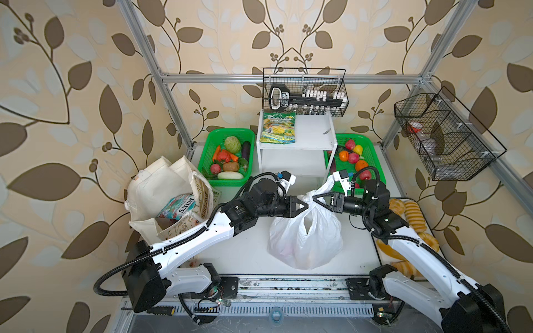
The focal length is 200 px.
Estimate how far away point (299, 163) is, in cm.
90.9
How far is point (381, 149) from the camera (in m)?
1.215
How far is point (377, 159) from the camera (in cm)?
103.2
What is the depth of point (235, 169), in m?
1.060
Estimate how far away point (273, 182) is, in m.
0.570
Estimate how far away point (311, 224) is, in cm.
70.0
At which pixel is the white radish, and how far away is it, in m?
(223, 175), 1.034 m
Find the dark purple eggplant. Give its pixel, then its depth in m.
(246, 153), 1.123 m
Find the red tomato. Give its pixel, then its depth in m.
(224, 155), 1.085 m
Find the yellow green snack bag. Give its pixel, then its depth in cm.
(278, 128), 78.4 cm
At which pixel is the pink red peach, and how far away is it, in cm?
(353, 158), 108.8 cm
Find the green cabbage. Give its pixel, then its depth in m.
(232, 144), 1.104 m
